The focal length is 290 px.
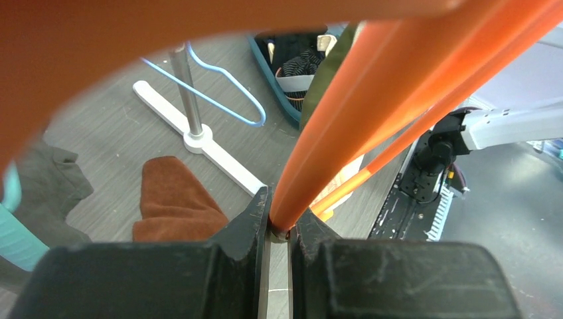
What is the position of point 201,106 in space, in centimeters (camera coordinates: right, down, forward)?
(-17.8, -12.3, 64.0)

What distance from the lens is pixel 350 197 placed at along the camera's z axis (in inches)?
23.47

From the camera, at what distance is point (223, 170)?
565 millimetres

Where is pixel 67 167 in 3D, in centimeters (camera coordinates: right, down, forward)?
(-24.6, 0.7, 32.6)

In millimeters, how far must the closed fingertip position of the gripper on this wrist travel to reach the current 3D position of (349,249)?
114

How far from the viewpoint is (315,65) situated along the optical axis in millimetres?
618

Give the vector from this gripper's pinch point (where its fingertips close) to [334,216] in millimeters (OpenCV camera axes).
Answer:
(109, 91, 421)

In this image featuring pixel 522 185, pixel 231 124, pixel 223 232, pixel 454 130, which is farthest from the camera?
pixel 522 185

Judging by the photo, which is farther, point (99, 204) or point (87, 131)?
point (87, 131)

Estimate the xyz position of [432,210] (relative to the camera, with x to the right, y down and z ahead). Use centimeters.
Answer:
(32.4, 10.5, 61.1)

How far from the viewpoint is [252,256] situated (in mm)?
72

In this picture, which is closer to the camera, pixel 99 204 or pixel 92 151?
pixel 99 204

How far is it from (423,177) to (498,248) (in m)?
0.206

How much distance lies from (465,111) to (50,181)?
661 millimetres

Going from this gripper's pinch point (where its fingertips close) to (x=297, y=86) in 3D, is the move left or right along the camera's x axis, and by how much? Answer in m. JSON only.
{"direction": "right", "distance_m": 0.034}

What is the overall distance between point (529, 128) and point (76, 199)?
65.4 centimetres

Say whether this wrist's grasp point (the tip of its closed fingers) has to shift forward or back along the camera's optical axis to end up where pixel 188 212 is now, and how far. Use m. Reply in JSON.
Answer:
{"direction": "forward", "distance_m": 0.336}

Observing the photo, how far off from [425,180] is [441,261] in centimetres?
67.2

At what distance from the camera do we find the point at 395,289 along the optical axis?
31 millimetres

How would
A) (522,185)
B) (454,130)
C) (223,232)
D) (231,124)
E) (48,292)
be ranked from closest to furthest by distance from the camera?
(48,292) → (223,232) → (454,130) → (231,124) → (522,185)

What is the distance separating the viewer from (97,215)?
497 millimetres

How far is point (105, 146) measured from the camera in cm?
55.7

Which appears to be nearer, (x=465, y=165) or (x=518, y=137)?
(x=518, y=137)

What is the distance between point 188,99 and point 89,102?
0.291 metres

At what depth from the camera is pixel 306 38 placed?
2.198 feet

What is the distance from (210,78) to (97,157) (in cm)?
29.9

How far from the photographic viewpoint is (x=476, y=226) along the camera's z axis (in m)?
0.611
